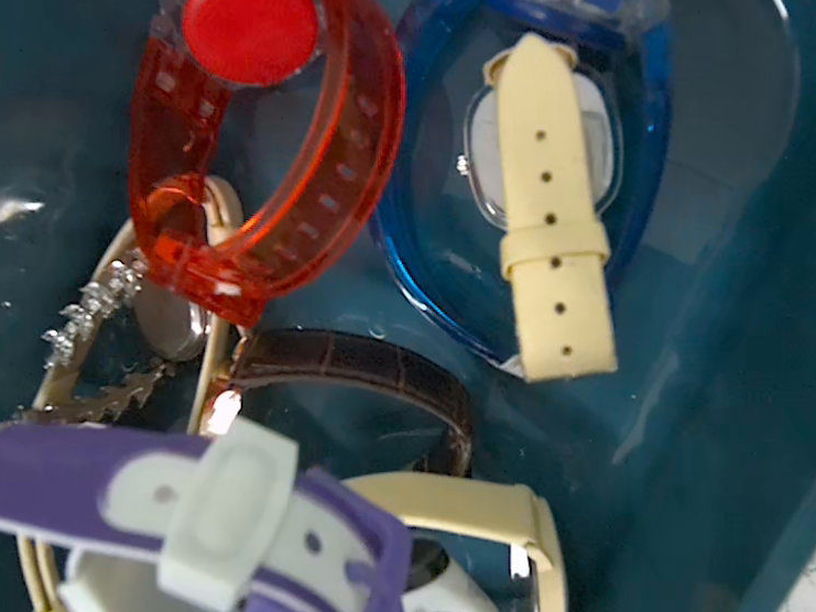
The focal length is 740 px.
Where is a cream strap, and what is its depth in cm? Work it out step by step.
Pixel: (548, 205)
Edge pixels: (530, 35), (569, 377)
Size in the image = √((569 − 530)² + (377 − 35)²) = 344 px
Real size ≈ 5.5 cm
Distance = focal length × real size / size in the image = 740 × 5.5 / 344 = 11.8 cm
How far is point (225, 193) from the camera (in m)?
0.178
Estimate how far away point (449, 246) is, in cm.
18.3
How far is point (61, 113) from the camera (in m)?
0.158
